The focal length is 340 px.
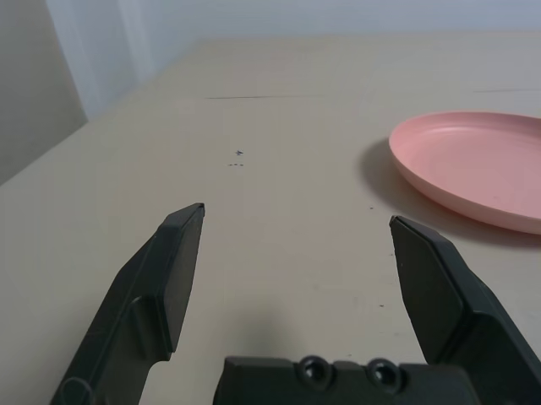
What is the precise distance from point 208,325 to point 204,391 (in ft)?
0.12

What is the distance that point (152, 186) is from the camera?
30.4cm

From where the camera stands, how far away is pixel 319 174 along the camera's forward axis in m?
0.31

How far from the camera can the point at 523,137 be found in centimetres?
32.4

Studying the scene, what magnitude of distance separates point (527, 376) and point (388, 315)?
120mm

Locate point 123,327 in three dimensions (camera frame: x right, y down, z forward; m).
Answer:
(-0.032, 0.027, 0.072)

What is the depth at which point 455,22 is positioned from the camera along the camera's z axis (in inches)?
26.61

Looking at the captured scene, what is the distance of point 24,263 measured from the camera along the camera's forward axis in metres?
0.23

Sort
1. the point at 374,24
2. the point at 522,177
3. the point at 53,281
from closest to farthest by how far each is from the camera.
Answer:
the point at 53,281 → the point at 522,177 → the point at 374,24

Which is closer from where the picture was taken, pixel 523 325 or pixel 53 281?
pixel 523 325

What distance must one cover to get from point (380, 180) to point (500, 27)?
626mm

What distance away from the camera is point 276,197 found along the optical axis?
280mm

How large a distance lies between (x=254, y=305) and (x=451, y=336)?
0.420 ft

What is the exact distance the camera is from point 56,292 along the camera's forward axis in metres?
0.21

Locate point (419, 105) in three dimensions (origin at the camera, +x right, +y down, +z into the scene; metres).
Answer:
(0.185, -0.123, 0.411)

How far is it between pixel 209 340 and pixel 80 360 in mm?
124

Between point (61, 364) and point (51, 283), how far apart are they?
0.214ft

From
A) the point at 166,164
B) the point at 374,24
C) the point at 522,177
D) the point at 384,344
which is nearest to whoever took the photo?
the point at 384,344

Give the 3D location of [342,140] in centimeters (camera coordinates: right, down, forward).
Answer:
(7.7, -6.8, 35.4)

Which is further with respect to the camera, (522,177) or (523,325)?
(522,177)

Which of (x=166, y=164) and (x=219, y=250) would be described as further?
(x=166, y=164)

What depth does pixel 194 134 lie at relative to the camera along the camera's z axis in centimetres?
38.7

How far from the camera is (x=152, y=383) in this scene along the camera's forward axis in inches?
6.36
